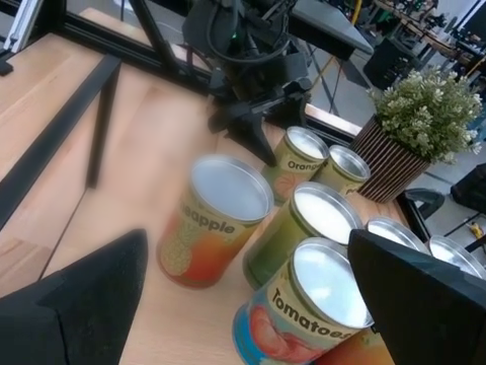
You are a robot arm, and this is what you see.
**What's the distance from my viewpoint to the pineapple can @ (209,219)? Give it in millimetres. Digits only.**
240

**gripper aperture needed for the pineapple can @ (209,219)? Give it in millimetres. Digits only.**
64

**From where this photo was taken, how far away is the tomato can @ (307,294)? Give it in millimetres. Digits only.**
206

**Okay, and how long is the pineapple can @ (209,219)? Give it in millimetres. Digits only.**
120

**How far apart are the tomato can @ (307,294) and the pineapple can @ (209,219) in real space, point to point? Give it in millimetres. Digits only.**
84

